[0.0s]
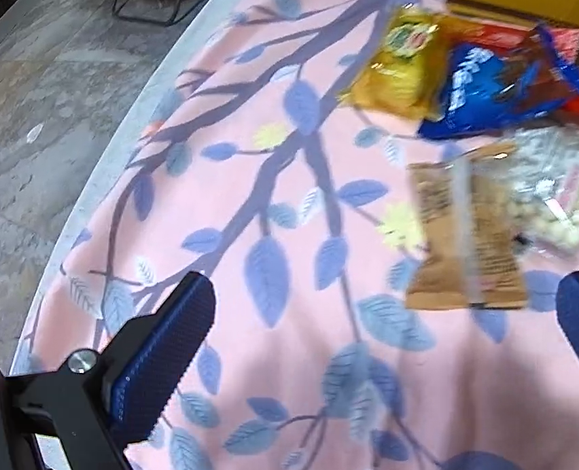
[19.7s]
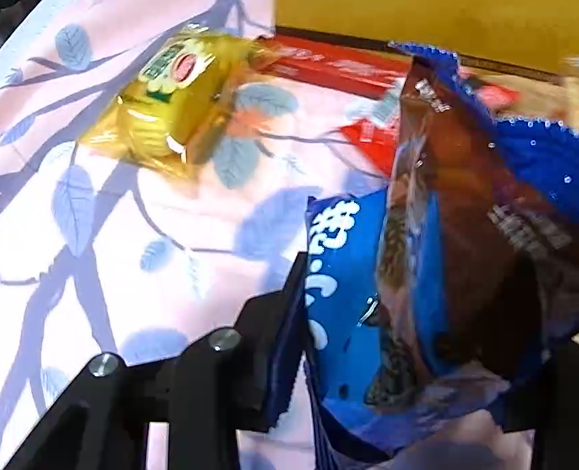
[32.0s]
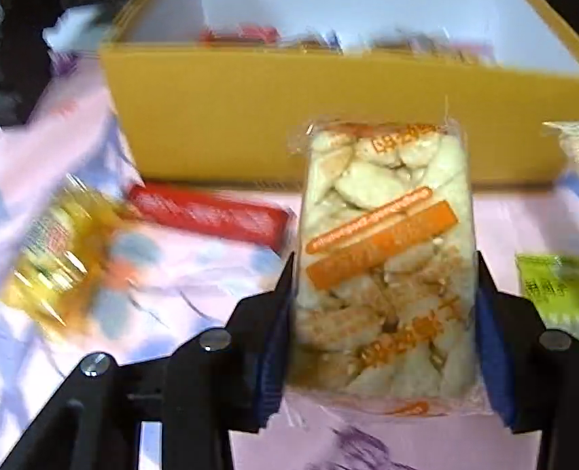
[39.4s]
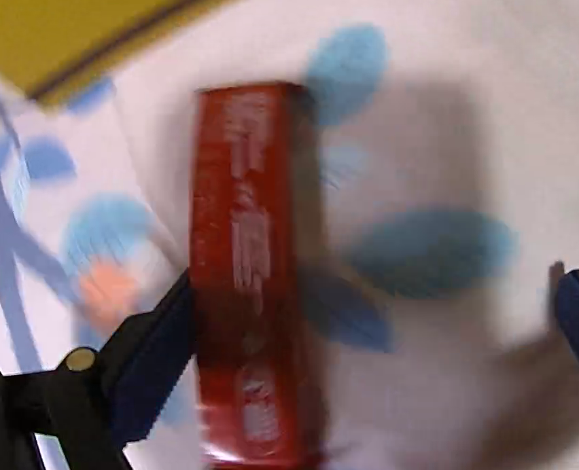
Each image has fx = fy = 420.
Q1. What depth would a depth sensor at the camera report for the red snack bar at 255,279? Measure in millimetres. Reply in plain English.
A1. In camera coordinates, the red snack bar at 255,279 has a depth of 109 millimeters.

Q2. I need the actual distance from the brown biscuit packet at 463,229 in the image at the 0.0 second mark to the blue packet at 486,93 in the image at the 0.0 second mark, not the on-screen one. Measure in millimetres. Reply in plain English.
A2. As the crow flies, the brown biscuit packet at 463,229 in the image at the 0.0 second mark to the blue packet at 486,93 in the image at the 0.0 second mark is 99 millimeters.

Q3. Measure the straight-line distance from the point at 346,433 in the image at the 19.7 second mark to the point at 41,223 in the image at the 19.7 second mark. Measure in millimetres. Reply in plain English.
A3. The distance separating the point at 346,433 in the image at the 19.7 second mark and the point at 41,223 in the image at the 19.7 second mark is roughly 183 millimeters.

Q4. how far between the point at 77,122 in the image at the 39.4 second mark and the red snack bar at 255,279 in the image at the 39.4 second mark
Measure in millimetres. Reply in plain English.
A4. The red snack bar at 255,279 in the image at the 39.4 second mark lies at a distance from the point at 77,122 in the image at the 39.4 second mark of about 100 millimeters.

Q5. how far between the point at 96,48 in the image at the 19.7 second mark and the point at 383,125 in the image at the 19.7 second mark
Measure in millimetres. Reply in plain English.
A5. The estimated distance from the point at 383,125 in the image at the 19.7 second mark to the point at 96,48 in the image at the 19.7 second mark is 208 millimeters.

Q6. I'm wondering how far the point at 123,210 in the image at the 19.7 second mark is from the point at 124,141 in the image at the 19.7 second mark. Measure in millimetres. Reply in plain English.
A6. The 3D distance between the point at 124,141 in the image at the 19.7 second mark and the point at 123,210 in the image at the 19.7 second mark comes to 34 millimeters.

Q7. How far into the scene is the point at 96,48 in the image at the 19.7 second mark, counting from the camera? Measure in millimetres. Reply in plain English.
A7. From the lens, the point at 96,48 in the image at the 19.7 second mark is about 254 millimeters away.

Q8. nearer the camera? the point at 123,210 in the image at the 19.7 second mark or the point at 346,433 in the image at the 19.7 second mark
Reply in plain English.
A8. Between the point at 123,210 in the image at the 19.7 second mark and the point at 346,433 in the image at the 19.7 second mark, the lens is nearest to the point at 346,433 in the image at the 19.7 second mark.

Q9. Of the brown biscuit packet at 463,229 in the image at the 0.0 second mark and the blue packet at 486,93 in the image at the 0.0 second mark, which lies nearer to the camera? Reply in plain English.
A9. Looking at the brown biscuit packet at 463,229 in the image at the 0.0 second mark and the blue packet at 486,93 in the image at the 0.0 second mark, the camera sits closer to the brown biscuit packet.

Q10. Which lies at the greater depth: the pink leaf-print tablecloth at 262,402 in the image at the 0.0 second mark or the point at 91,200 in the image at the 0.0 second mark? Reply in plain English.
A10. Of the pink leaf-print tablecloth at 262,402 in the image at the 0.0 second mark and the point at 91,200 in the image at the 0.0 second mark, the one sitting further away is the point at 91,200 in the image at the 0.0 second mark.

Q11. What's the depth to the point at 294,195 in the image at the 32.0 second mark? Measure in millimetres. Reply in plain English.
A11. Along the camera's viewing axis, the point at 294,195 in the image at the 32.0 second mark is 299 millimeters out.

